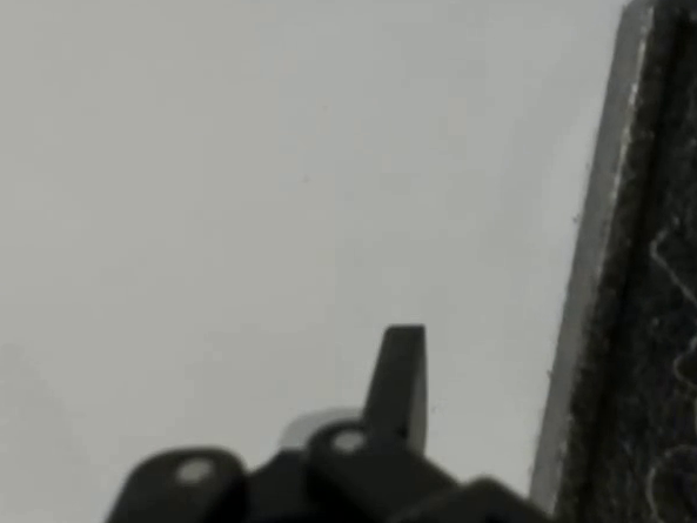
between the point at (x=600, y=270) and the point at (x=46, y=377) which is further from camera
1) the point at (x=600, y=270)
2) the point at (x=46, y=377)
2
Give the depth of the point at (x=215, y=489) relative to the camera.
1) 1.7 in
2) 2.7 in
3) 4.2 in
3
Calculate the distance from the point at (x=131, y=119) to the point at (x=375, y=57).
1) 2.1 in
2) 3.9 in
1
Along the viewing direction, how far away is the point at (x=199, y=127)?
1) 14.4 in
2) 7.4 in
2
Between the point at (x=684, y=323) and the point at (x=131, y=119), which is further from where the shot was taken?
1) the point at (x=131, y=119)
2) the point at (x=684, y=323)
1
Could you estimate how far the point at (x=375, y=57) is from the camera?
1) 4.5 in
2) 7.1 in
2
